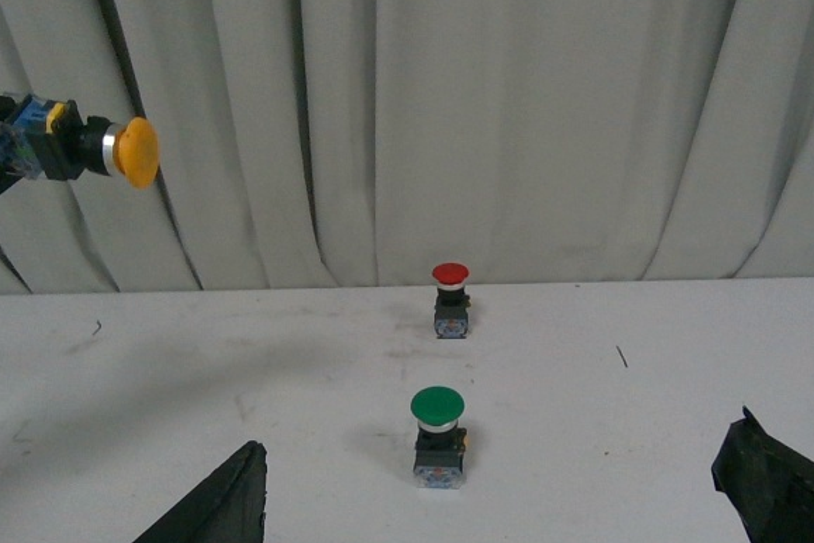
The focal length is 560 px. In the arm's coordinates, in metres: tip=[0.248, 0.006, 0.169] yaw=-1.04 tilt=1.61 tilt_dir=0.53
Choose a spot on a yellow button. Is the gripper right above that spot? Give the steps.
Yellow button: pixel (80, 142)
Where the gripper would land: below the picture
Error right in the picture: about -0.186 m
Error up in the picture: about 0.212 m
Picture right, in the arm's axes = (cos(yaw), sin(yaw)) = (cos(-1.04), sin(-1.04)) = (0.506, -0.862)
Picture up, in the arm's axes = (-sin(yaw), cos(yaw)) = (0.862, 0.506)
Move = error right * picture right + error up * picture up = -0.186 * (0.506, -0.862) + 0.212 * (0.862, 0.506) = (0.089, 0.268) m
Goal = tip + move = (0.248, 0.006) + (0.089, 0.268) = (0.337, 0.274) m
Length of the move = sqrt(0.089^2 + 0.268^2) = 0.282 m
Lined up (within 0.02 m)? 0.282 >= 0.02, so no
